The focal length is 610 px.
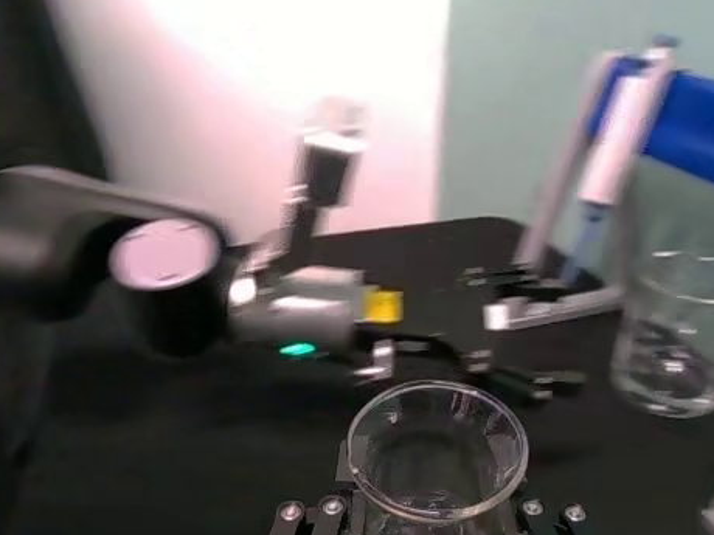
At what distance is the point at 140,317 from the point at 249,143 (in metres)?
0.703

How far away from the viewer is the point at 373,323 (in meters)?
0.391

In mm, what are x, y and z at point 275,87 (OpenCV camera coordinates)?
(-131, -293, 1006)

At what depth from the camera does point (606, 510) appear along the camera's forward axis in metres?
0.410

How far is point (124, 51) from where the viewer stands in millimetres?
924

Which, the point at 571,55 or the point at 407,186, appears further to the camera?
the point at 407,186

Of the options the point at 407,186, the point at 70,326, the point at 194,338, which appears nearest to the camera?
the point at 194,338

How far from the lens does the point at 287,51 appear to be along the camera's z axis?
983 millimetres

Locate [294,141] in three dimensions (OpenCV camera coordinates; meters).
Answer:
(-0.106, -0.216, 1.061)

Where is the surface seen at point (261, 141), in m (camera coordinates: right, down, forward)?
(-0.160, -0.213, 1.047)

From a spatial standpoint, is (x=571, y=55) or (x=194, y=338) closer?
(x=194, y=338)

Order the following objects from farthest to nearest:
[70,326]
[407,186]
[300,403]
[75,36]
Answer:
[407,186] → [75,36] → [70,326] → [300,403]

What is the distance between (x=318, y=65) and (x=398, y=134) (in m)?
0.190

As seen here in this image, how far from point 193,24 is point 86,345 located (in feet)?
1.785

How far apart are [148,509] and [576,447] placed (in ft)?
1.037

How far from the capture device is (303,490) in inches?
17.06

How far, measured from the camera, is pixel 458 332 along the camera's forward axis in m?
0.389

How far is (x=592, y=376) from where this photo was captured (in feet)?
1.793

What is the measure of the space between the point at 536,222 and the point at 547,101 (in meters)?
0.271

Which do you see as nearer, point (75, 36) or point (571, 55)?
point (571, 55)

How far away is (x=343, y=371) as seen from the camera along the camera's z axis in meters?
0.557

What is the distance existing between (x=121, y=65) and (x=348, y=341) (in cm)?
72.9

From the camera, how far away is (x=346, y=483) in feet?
0.480
